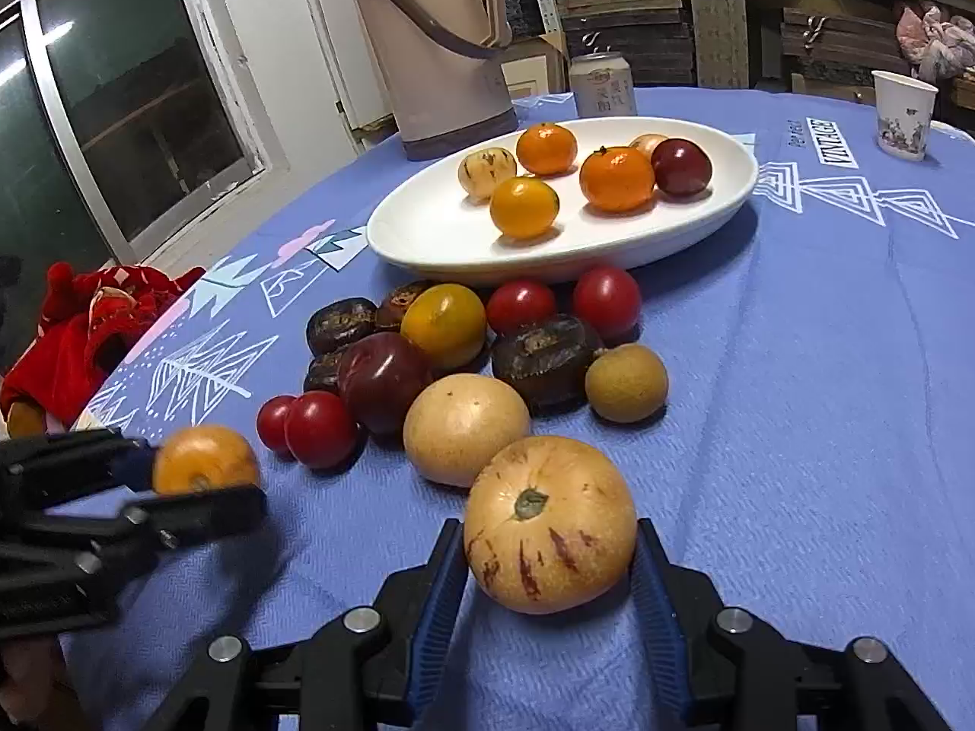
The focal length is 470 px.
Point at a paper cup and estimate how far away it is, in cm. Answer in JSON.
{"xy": [897, 137], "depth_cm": 29.7}
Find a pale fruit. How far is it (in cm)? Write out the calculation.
Location: (462, 418)
Edges: (414, 467), (505, 384)
Size in the image = √((505 − 414)² + (467 − 384)²) = 123 px
True size ≈ 4.2 cm
Distance = focal length × true size ÷ size in the image = 470 × 4.2 ÷ 123 = 16.0 cm
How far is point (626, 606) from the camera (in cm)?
12.4
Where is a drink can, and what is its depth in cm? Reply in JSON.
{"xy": [601, 81], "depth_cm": 38.2}
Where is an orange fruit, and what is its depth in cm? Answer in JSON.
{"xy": [546, 150], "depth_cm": 31.4}
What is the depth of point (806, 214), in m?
0.250
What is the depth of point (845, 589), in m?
0.109
